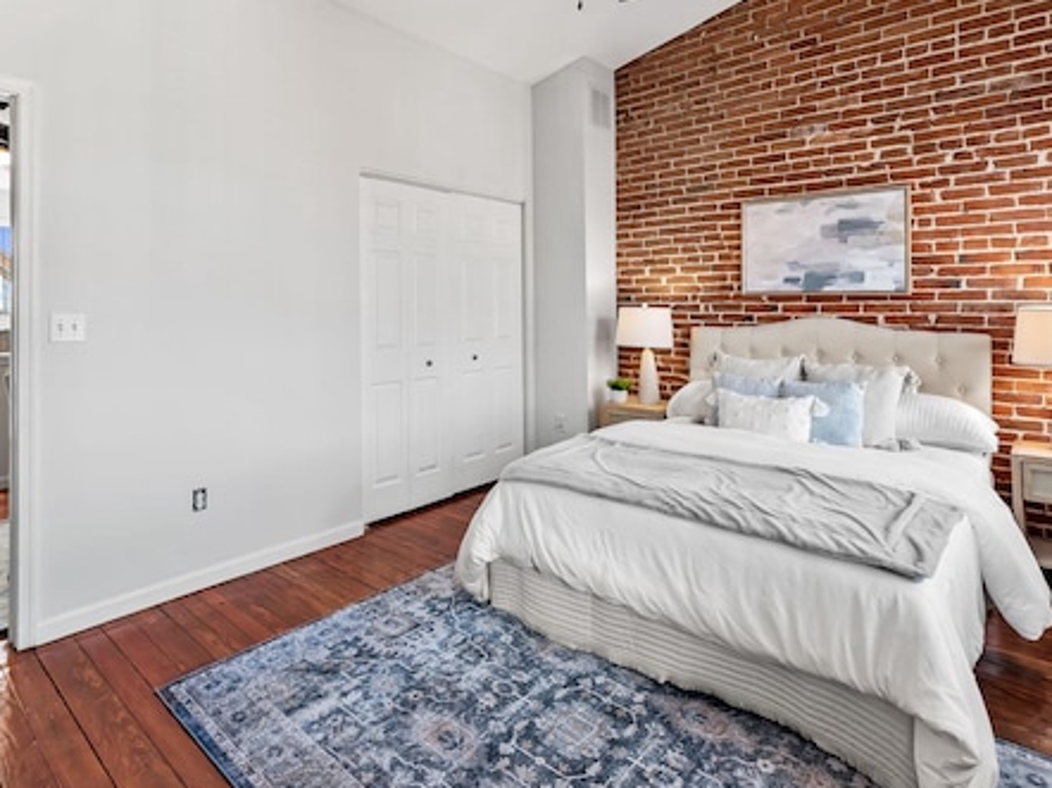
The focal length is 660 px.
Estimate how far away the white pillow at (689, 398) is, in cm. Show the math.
Edges: (667, 402), (713, 402)
Physical size ~ 26.6 cm
Apparent size = 713 - 667 = 46 px
Depth = focal length * physical size / apparent size = 660 * 26.6 / 46 = 381.7 cm
